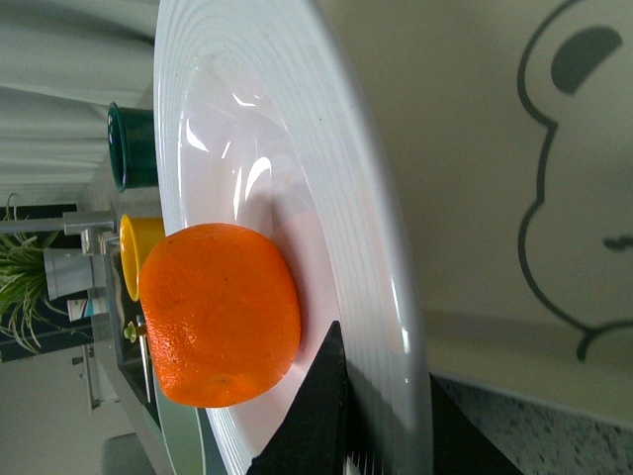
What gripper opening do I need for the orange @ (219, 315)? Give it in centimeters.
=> 5.4 cm
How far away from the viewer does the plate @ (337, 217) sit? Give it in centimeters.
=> 6.9 cm
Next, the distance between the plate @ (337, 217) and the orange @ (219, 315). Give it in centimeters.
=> 7.9 cm
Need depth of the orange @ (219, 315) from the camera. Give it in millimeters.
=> 133 mm
